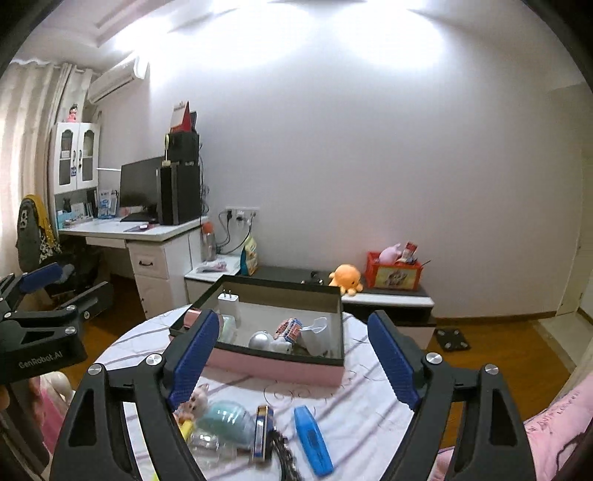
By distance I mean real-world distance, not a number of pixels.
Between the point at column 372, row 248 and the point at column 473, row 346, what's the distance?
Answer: 1.100 m
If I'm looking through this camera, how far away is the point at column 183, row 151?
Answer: 1.168 m
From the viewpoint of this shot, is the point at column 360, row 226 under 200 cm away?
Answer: yes
